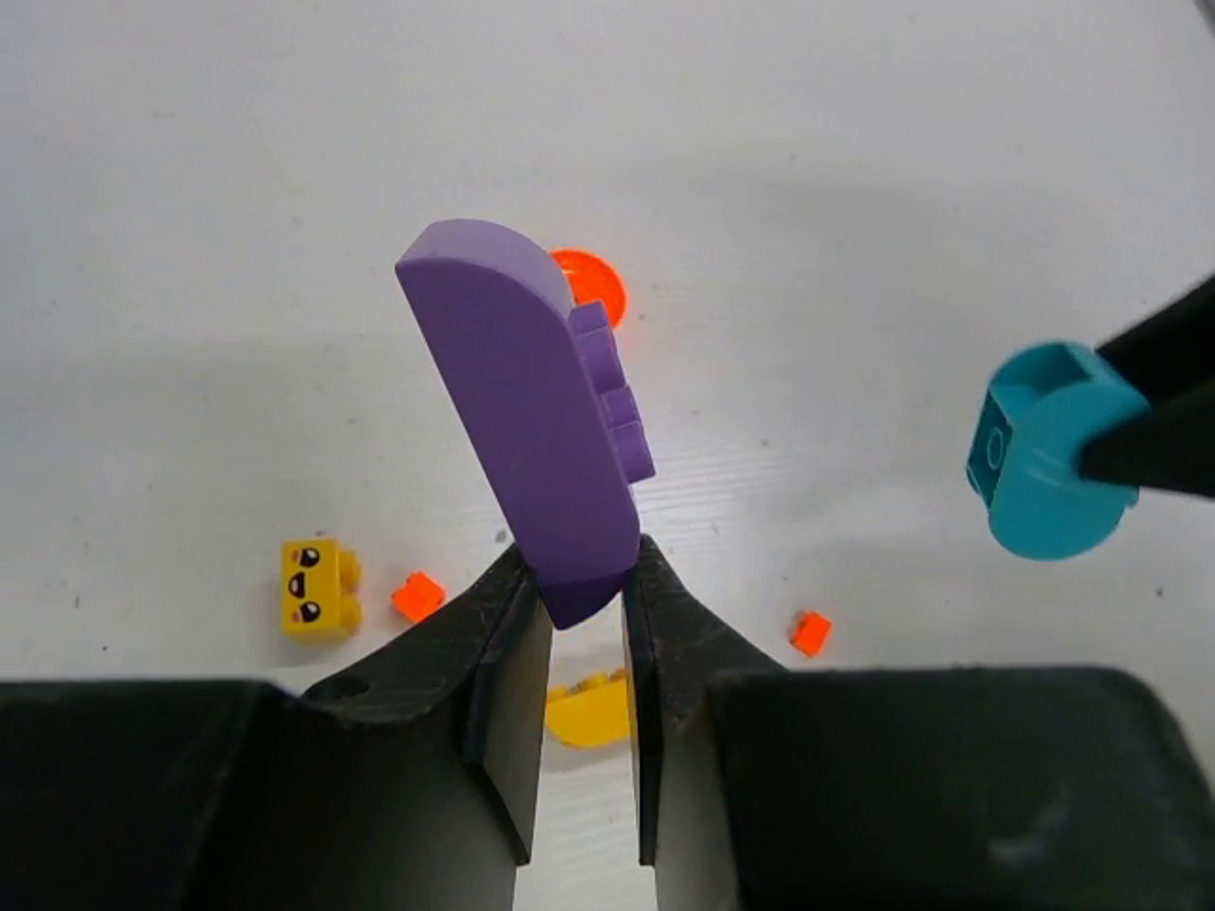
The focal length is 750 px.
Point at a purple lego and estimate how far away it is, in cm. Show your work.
Location: (528, 361)
Endpoints: (468, 220), (626, 574)
Size in the image = sqrt((626 - 468)**2 + (574 - 220)**2) = 388 px
Actual size ~ 5.9 cm
Distance = focal length * actual size / size in the image = 750 * 5.9 / 388 = 11.4 cm
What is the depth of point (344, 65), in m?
0.372
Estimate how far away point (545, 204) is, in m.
0.368
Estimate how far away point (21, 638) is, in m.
0.256
